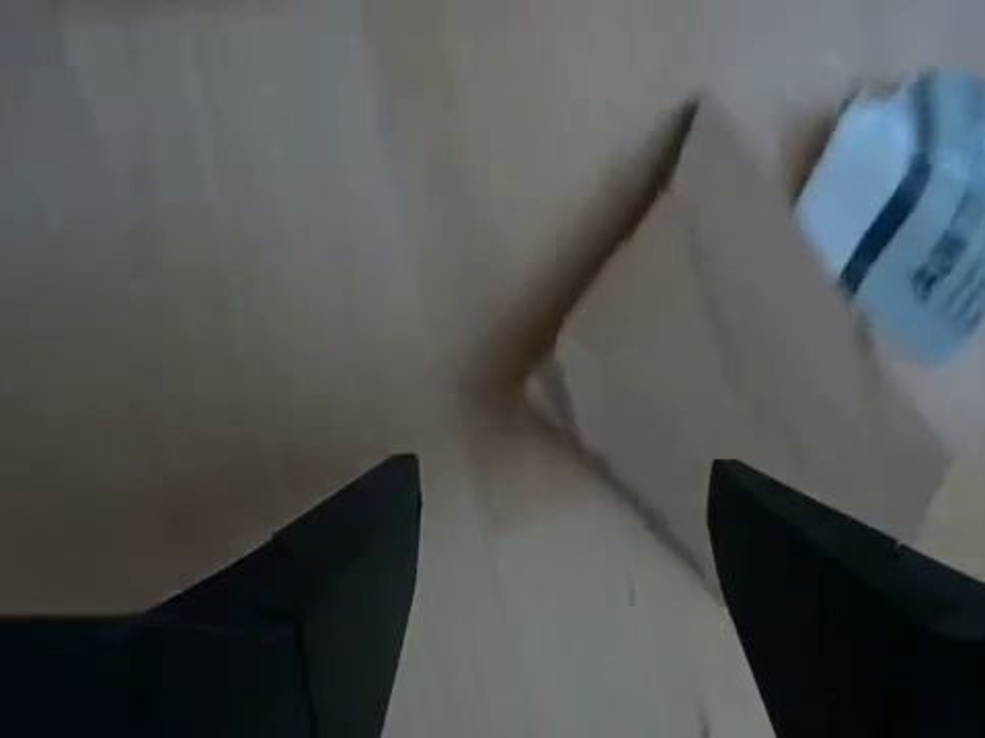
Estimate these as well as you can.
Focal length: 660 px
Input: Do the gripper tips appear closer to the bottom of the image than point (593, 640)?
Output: No
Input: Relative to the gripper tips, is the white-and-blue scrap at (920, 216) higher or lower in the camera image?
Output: Higher
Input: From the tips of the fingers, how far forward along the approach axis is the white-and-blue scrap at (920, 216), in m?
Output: Approximately 0.098 m
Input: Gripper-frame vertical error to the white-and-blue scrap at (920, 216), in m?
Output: Up: 0.031 m
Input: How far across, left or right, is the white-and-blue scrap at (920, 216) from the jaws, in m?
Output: Right: 0.112 m
